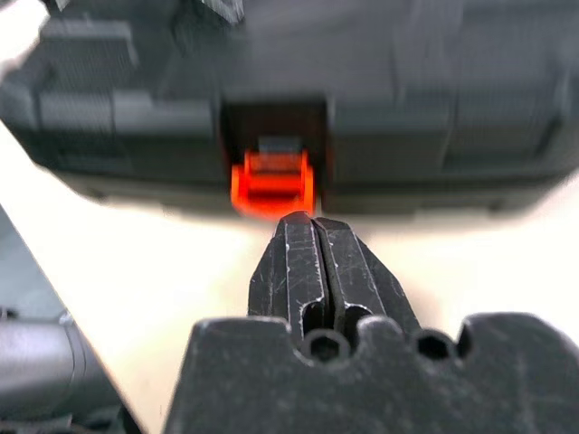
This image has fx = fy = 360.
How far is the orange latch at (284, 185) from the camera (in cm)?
12.9
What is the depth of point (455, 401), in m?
0.041
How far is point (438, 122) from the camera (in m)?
0.112
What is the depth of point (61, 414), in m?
0.336
